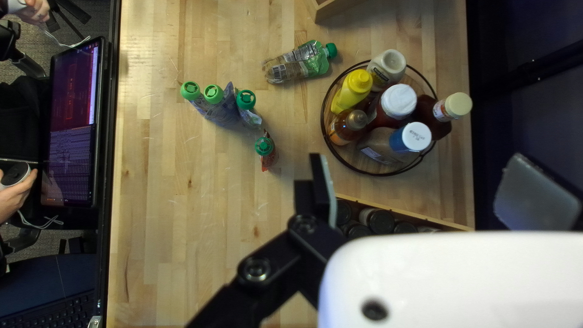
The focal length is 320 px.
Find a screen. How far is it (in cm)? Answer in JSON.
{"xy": [72, 121], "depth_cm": 71.1}
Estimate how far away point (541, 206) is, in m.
0.13
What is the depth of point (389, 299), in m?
0.07
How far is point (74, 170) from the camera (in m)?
0.69
